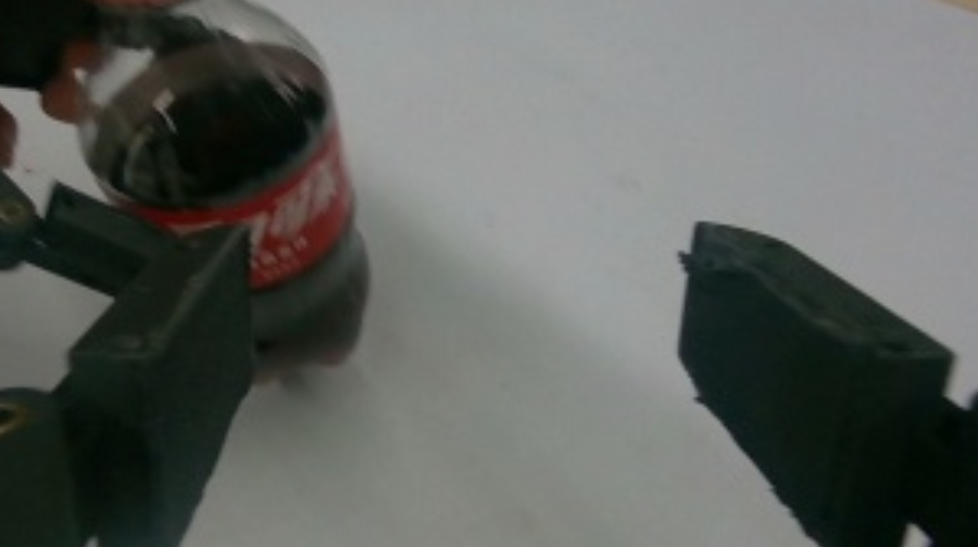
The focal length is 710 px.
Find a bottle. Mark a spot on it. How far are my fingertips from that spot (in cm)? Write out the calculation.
Where the fingertips would meet: pixel (459, 268), depth ≈ 11.2 cm
Bottle: pixel (210, 135), depth ≈ 15.1 cm
Ahead = object depth − fingertip depth = 15.1 − 11.2 = 3.9 cm
Right of the fingertips ≈ -5.0 cm
Down from the fingertips ≈ -2.6 cm
Distance = √(ahead² + right² + down²) = √(3.9² + (-5.0)² + (-2.6)²) = 6.9 cm
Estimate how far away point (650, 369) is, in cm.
26.1
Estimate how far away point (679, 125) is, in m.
0.34
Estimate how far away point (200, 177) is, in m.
0.15
